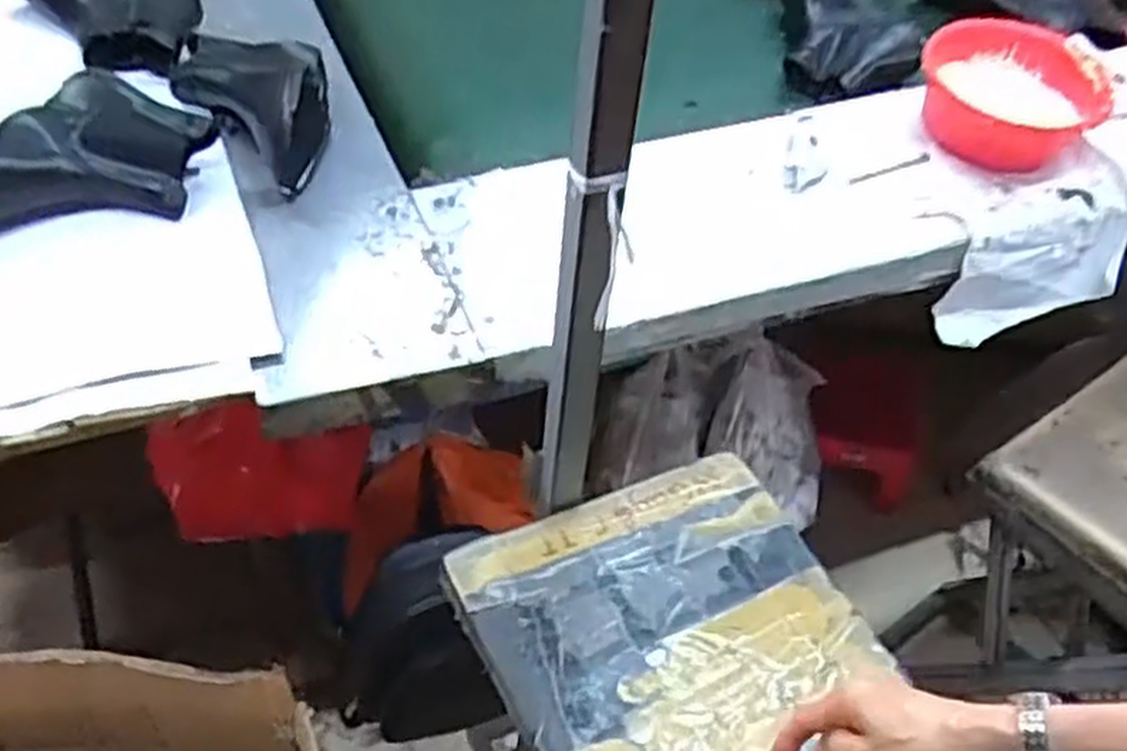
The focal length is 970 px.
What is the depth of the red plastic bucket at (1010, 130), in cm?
103.9
